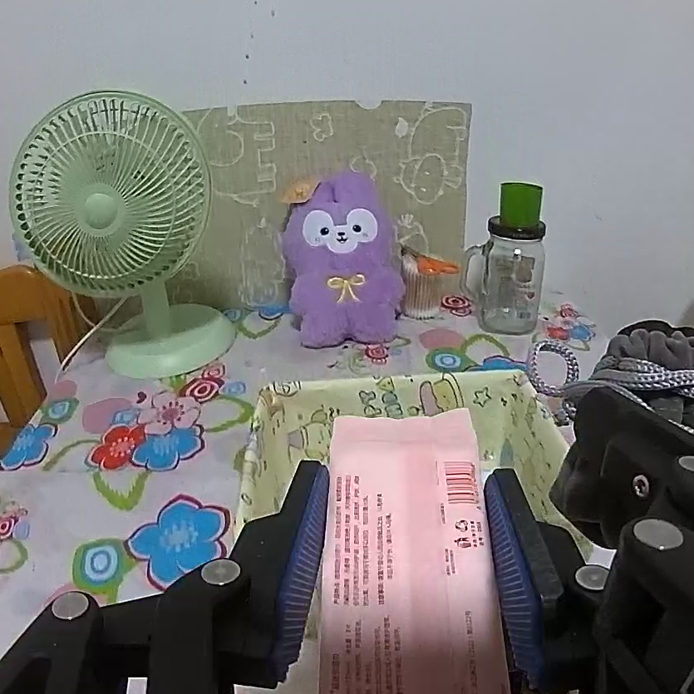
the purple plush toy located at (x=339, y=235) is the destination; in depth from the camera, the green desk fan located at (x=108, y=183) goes farther
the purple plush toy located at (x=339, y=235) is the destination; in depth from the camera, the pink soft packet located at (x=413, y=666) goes farther
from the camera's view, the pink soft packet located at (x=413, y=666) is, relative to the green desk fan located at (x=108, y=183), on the right.
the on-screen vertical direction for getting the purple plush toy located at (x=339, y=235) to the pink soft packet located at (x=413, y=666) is down
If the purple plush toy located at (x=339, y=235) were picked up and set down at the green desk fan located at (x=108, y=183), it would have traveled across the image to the left.
